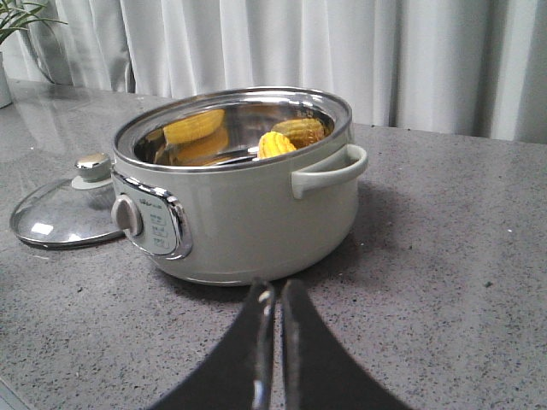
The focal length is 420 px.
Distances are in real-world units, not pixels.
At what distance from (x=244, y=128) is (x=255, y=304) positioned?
44.6 centimetres

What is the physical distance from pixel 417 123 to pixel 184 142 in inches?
15.81

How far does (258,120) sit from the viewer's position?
1.710ft

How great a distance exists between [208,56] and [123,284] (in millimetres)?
616

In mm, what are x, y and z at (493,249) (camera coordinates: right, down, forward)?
(213, 53, 414)

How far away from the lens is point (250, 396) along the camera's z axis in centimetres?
6.4

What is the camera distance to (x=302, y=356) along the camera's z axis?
7.6cm

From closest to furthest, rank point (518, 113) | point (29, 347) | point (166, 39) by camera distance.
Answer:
point (29, 347) < point (518, 113) < point (166, 39)

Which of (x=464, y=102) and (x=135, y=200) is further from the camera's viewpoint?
(x=464, y=102)

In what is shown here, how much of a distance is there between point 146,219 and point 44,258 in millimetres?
193

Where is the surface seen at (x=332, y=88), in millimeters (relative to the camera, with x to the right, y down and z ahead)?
(100, -193, 749)

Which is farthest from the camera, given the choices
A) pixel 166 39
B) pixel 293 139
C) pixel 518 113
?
pixel 166 39

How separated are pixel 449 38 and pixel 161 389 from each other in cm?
58.5

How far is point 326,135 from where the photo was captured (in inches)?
17.66

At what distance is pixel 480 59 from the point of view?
614 millimetres

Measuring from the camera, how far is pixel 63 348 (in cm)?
35.6

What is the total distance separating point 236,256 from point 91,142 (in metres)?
0.58

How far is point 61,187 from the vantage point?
2.071 ft

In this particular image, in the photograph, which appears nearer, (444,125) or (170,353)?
(170,353)

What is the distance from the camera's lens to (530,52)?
0.57 meters

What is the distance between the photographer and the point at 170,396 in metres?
0.06

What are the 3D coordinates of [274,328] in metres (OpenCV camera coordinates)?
(0.000, 0.030, 0.095)

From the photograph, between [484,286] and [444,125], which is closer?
[484,286]
